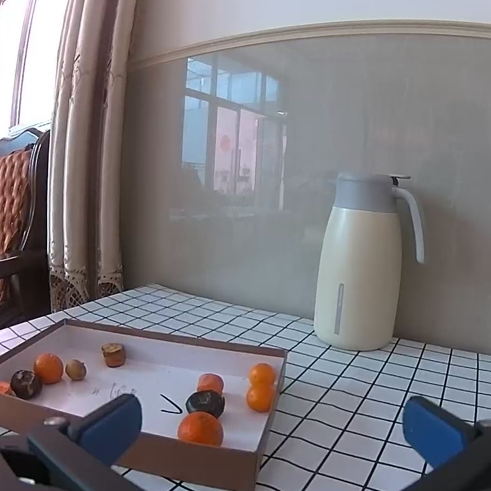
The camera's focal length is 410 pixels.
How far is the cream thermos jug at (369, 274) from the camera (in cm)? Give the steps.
Real size ≈ 27.1 cm
Edge pixels: (361, 349), (382, 175)
Size in the image = sqrt((382 - 361)^2 + (349 - 175)^2) = 175 px
Depth = focal length * real size / size in the image = 410 * 27.1 / 175 = 63.5 cm
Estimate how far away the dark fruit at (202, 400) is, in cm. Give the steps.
Real size ≈ 4.0 cm
Edge pixels: (188, 398), (224, 405)
Size in the image = sqrt((224 - 188)^2 + (405 - 398)^2) = 37 px
Depth = focal length * real size / size in the image = 410 * 4.0 / 37 = 44.3 cm
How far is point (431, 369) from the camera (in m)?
0.574
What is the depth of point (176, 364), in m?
0.530
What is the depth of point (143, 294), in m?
0.847
